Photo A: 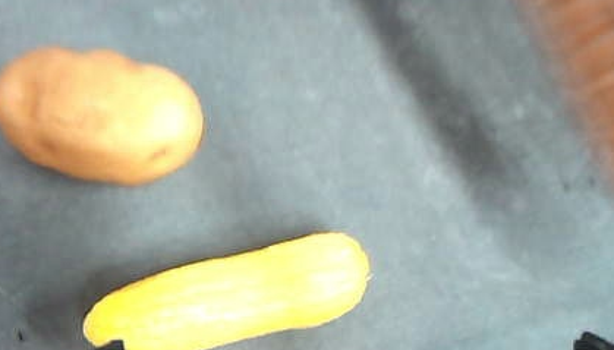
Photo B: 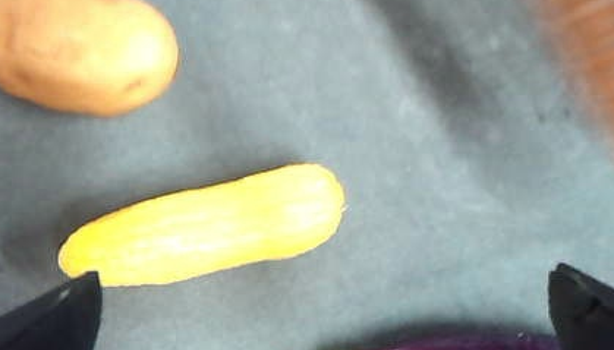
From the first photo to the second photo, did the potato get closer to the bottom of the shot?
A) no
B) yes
A
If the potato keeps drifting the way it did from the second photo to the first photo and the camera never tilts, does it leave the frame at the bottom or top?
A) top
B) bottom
B
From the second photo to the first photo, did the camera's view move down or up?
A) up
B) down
A
